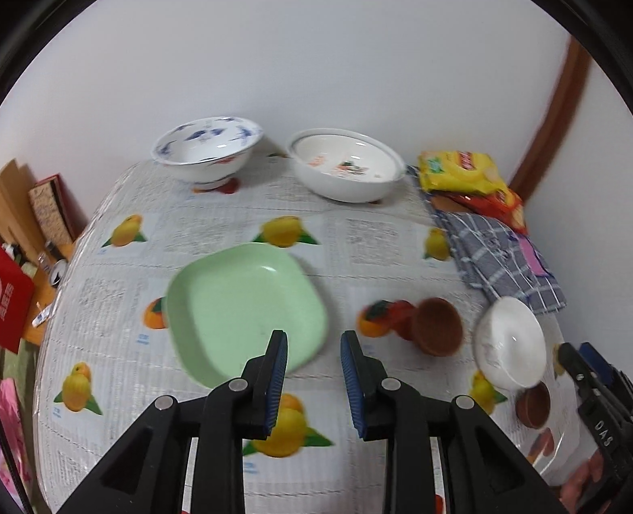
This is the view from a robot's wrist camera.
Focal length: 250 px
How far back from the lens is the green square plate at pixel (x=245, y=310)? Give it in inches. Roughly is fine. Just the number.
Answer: 10
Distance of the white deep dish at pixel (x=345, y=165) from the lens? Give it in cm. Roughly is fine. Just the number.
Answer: 45
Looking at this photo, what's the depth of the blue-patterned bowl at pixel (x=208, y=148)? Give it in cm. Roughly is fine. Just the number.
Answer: 41
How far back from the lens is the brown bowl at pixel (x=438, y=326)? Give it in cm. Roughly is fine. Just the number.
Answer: 26
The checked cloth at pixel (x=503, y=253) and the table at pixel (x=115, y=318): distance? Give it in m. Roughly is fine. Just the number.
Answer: 0.59
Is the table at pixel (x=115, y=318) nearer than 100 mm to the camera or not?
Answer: No
